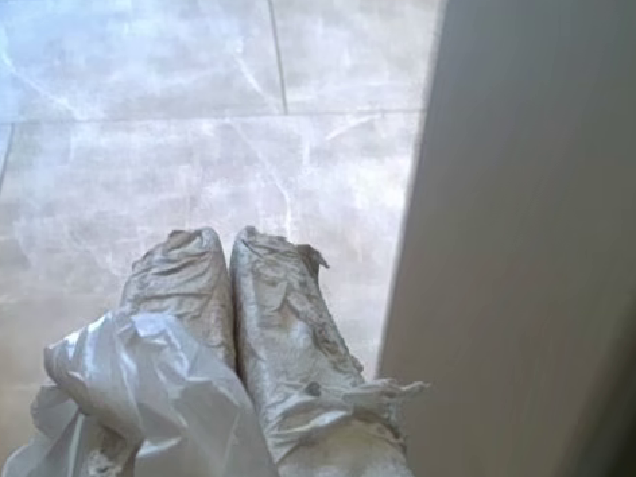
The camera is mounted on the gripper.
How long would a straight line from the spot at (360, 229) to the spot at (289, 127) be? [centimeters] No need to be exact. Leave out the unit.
25
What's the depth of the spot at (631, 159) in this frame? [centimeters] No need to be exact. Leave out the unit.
21
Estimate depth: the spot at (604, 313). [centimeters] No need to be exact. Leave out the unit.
22
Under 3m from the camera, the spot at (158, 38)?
yep
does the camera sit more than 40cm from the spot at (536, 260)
nope
